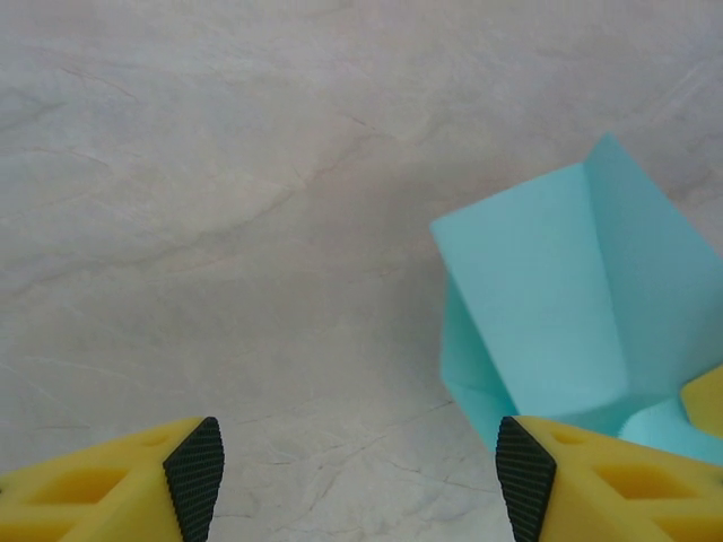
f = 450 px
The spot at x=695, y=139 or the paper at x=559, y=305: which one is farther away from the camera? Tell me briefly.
The spot at x=695, y=139 is farther.
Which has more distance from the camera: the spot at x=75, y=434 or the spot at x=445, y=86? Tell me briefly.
the spot at x=445, y=86
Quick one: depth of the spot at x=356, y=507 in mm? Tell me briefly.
About 212 mm.
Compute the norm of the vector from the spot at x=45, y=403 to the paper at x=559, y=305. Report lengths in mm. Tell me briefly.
Just about 237 mm.
